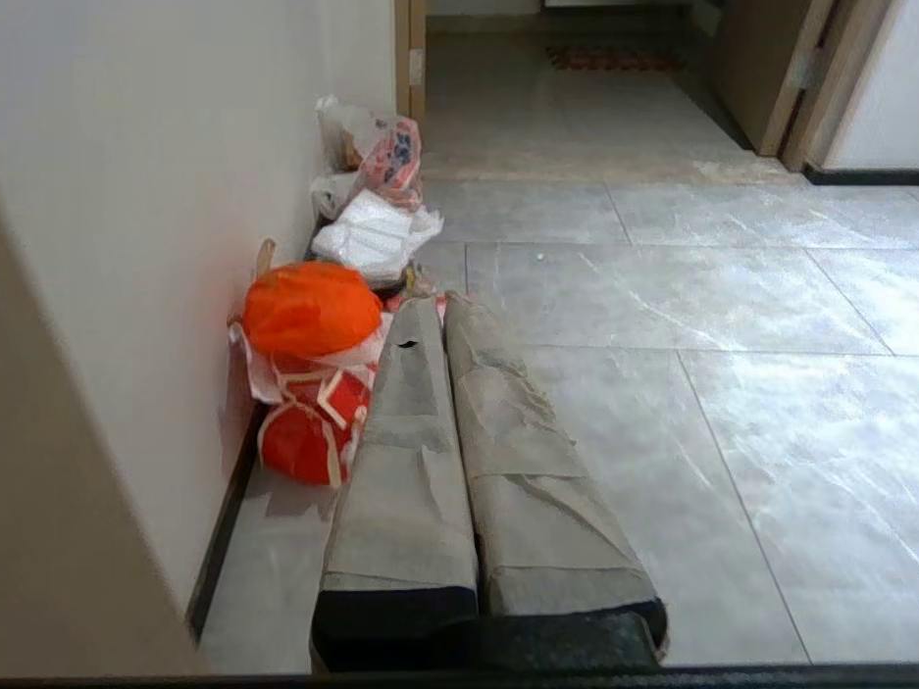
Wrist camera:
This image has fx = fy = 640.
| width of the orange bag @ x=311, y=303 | 193 mm |
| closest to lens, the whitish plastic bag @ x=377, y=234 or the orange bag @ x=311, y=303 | the orange bag |
